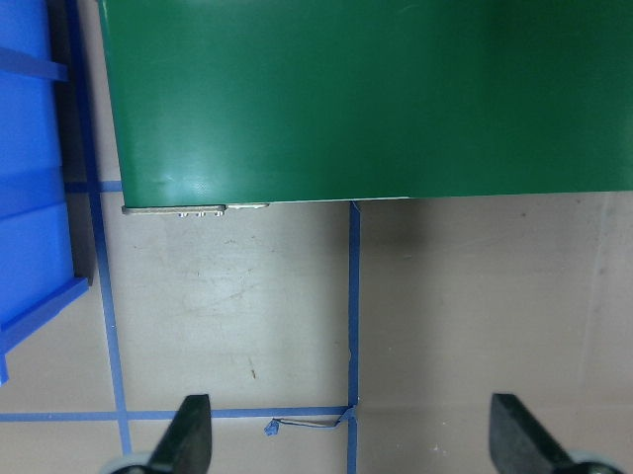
Prompt: Please tell me the depth of the spot at (207, 128) as seen from the camera. A rough figure will do.
Response: 14 inches.

Prompt: Can you tell if the spot at (154, 437) is more than 30 inches away from the camera? Yes or no?
Response: No.

Prompt: What's the depth to the spot at (231, 394)? A rough figure will do.
Response: 19 inches.

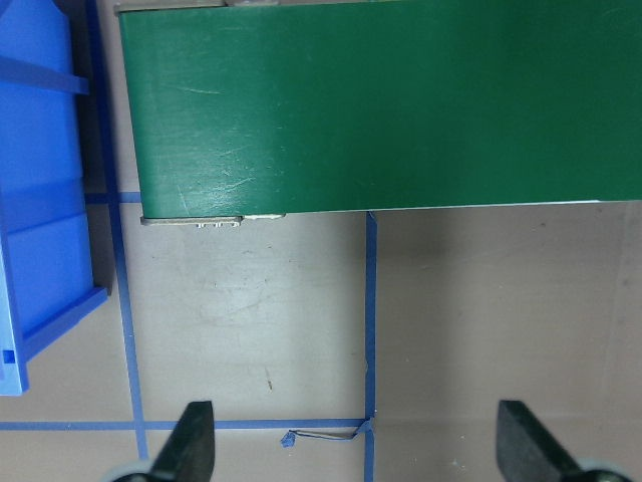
Prompt: Please tell me the depth of the spot at (203, 143) as seen from the camera. A rough figure will do.
Response: 14 inches.

Prompt: Can you tell if the spot at (523, 207) is more than 30 inches away from the camera? Yes or no?
Response: No.

Prompt: What's the depth to the spot at (586, 26)? A rough figure will do.
Response: 13 inches.

